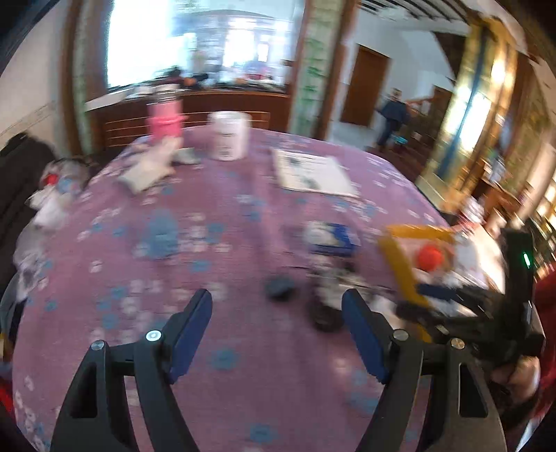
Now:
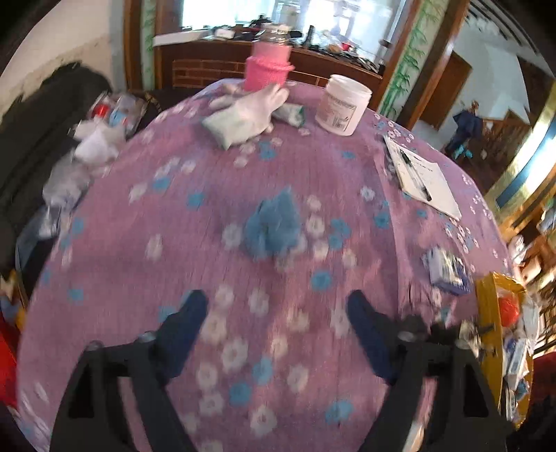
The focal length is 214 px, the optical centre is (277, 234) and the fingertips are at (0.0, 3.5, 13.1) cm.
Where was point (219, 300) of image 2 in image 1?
[133, 290]
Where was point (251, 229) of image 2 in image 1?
[152, 243]
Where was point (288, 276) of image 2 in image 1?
[175, 268]
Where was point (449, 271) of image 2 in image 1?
[325, 237]
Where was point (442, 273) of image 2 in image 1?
[313, 240]
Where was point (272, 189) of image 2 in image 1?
[167, 214]
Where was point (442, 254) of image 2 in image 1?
[314, 225]
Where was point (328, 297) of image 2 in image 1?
[207, 276]
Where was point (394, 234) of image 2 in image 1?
[265, 223]
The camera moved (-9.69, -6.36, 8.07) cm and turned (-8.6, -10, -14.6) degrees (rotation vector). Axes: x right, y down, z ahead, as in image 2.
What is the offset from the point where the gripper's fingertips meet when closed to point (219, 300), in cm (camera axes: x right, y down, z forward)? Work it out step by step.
Same point in image 1: (133, 290)
Lens distortion: noticeable, but triangulation still works here
Corrected for the turn = (133, 290) rotated by (8.6, 10, 14.6) degrees = (179, 224)
Disparity in y = 224 - 300 = -76 px
Pixels from centre = 224 - 234 = -10 px
Depth = (focal length * move down - pixels from centre * move ahead) / disparity = (214 * (-6.36) - (-10) * 8.07) / (-76) = (-1361.04 - (-80.7)) / (-76) = -1280.34 / (-76) = 16.8 cm
Right of the camera: about -4.8 cm
Down from the camera: about 5.5 cm
Offset = (right, down, depth) - fingertips = (-4.8, 5.5, 16.8) - (0.0, 3.5, 13.1) = (-4.8, 2.0, 3.7) cm
Between the fingers? no
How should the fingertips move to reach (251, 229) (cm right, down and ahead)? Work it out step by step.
Same point in image 1: (152, 243)
Lens distortion: too large to triangulate
Depth by eye: about 18.8 cm
Right of the camera = (x - centre x) * depth / focal length = (251 - 277) * 18.8 / 214 = -2.3 cm
Down from the camera = (y - centre y) * depth / focal length = (229 - 234) * 18.8 / 214 = -0.4 cm
Offset = (right, down, depth) - fingertips = (-2.3, -0.4, 18.8) - (0.0, 3.5, 13.1) = (-2.3, -3.9, 5.7) cm
Between the fingers? no
